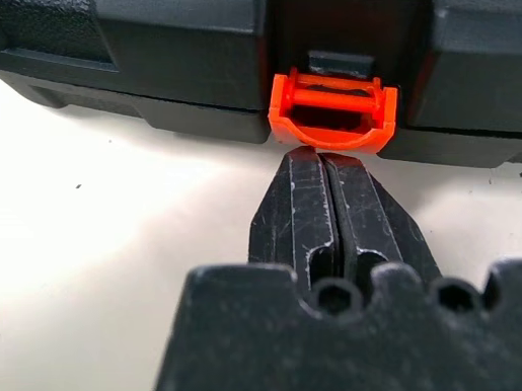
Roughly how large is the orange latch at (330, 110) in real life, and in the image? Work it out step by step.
True span ≈ 2.4 cm
Opposite edges: (271, 104), (394, 118)
Span in the image = √((394 - 271)² + (118 - 104)²) = 124 px
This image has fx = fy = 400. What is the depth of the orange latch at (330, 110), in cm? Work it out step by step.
Depth = focal length × true span / span in the image = 400 × 2.4 / 124 = 7.7 cm
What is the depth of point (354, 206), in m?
0.070
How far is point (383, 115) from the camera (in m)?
0.076
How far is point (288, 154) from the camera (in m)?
0.083
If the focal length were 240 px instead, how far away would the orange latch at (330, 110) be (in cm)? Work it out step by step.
Depth = focal length × true span / span in the image = 240 × 2.4 / 124 = 4.6 cm
